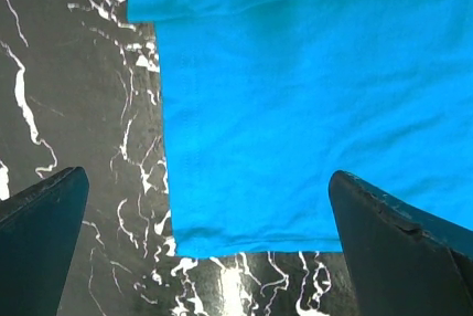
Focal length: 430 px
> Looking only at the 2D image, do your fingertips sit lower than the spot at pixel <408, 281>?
no
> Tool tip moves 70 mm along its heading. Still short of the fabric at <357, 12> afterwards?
yes
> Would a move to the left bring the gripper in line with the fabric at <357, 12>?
no
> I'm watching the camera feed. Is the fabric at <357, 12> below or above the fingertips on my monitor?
above
